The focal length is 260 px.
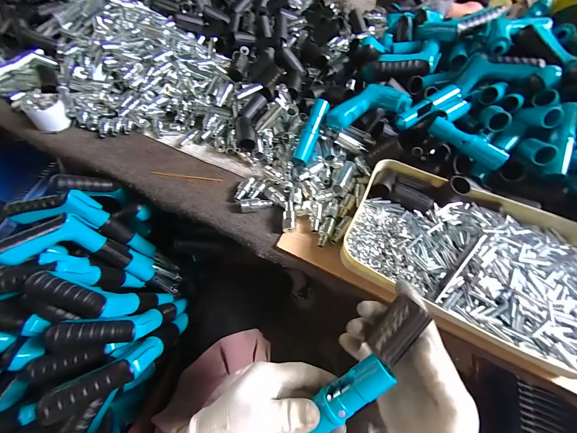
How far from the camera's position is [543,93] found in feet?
1.36

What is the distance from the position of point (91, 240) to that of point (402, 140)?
23.04 inches

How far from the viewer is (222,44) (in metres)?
0.62

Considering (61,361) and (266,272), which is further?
(266,272)

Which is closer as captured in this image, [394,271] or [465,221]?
[394,271]

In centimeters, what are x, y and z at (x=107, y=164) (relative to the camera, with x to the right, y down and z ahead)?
(-34.6, -9.9, 49.4)

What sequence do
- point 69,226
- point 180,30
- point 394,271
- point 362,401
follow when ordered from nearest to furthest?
point 362,401 < point 394,271 < point 69,226 < point 180,30

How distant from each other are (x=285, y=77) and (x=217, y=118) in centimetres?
17.4

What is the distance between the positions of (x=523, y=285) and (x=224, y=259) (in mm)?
533

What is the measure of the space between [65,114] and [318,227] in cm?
56.7

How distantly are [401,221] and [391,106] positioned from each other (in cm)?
20.3

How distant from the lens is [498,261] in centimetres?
33.0

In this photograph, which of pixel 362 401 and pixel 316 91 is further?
pixel 316 91

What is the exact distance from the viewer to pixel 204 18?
641mm

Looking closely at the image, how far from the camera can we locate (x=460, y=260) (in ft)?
1.09

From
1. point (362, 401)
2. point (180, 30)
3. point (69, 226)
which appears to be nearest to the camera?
point (362, 401)

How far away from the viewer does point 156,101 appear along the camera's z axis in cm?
56.6

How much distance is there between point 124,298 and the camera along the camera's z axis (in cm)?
41.2

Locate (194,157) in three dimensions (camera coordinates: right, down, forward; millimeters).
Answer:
(-189, -119, 519)

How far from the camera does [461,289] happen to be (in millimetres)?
321

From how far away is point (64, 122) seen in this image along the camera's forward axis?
1.733 ft

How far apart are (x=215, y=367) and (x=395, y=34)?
2.557 ft

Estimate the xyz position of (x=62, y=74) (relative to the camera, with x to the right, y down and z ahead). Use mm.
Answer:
(-490, -307, 560)
